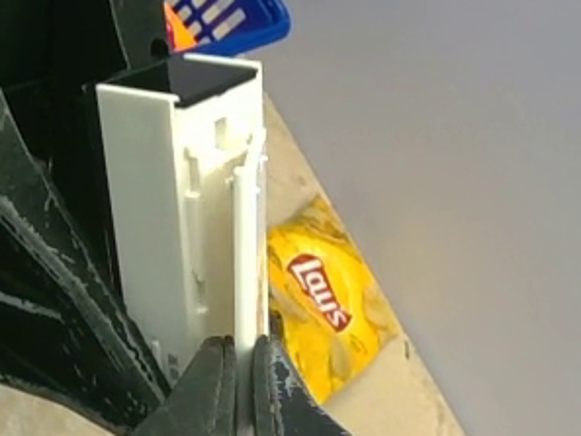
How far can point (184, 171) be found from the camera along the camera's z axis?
0.139 metres

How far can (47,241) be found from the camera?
0.150 m

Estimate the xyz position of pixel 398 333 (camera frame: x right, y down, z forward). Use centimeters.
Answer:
(11.5, 12.5, 83.0)

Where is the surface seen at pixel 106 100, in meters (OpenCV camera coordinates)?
(-0.033, -0.021, 0.140)

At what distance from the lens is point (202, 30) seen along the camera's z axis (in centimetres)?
65.0

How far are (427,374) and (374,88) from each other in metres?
0.311

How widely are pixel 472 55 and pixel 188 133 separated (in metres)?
0.623

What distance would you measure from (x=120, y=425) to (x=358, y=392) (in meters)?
0.631

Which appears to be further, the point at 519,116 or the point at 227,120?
the point at 519,116

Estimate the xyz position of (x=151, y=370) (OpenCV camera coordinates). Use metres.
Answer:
(-0.029, 0.031, 0.156)

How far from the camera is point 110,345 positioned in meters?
0.154

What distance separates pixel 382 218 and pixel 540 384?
0.762ft

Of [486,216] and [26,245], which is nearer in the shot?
[26,245]

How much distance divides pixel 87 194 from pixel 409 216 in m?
0.635

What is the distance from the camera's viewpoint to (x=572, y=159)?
0.685 metres

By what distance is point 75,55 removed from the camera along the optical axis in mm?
187

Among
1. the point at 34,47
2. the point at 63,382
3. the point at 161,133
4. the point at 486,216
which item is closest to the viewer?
the point at 161,133

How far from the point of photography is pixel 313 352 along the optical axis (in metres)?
0.673

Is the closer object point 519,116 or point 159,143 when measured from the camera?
point 159,143

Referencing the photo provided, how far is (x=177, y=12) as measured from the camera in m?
0.658

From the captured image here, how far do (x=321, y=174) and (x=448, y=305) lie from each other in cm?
20.1

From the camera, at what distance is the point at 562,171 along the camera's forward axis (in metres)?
0.693

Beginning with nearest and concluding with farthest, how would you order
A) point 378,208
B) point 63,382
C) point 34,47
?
1. point 63,382
2. point 34,47
3. point 378,208
